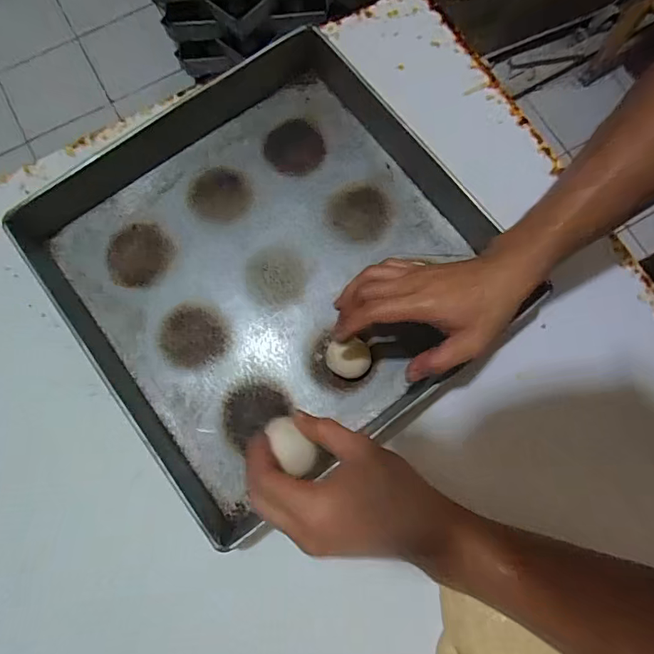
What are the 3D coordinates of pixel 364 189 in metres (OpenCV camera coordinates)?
(0.044, -0.165, 0.537)

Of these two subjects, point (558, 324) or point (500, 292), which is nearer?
point (500, 292)

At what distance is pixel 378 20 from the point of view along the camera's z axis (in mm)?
583

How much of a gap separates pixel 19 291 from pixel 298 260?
0.330 metres

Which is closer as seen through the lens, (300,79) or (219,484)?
(219,484)

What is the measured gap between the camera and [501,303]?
37.5 centimetres

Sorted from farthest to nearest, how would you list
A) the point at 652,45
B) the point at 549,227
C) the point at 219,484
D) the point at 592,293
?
the point at 652,45, the point at 592,293, the point at 219,484, the point at 549,227

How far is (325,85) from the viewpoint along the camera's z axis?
0.551 meters

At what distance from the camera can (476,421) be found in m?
0.513

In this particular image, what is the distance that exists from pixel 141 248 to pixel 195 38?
945 mm

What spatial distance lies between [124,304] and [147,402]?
115 millimetres

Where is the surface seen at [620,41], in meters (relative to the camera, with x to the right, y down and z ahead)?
(0.870, -0.848, 1.346)

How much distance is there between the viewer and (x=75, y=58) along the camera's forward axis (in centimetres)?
150.7

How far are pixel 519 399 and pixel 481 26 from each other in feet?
3.939

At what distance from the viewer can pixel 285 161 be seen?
1.787 ft

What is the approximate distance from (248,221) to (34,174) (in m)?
0.278

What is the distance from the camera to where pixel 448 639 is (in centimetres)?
43.9

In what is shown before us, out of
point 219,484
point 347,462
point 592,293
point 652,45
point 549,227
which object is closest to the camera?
point 347,462

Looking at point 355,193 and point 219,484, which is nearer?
point 219,484

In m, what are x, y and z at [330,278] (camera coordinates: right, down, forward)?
(0.003, -0.057, 0.520)

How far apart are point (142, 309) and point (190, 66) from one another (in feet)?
3.579

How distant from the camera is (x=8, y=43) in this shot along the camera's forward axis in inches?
68.49

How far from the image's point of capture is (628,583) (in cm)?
28.3
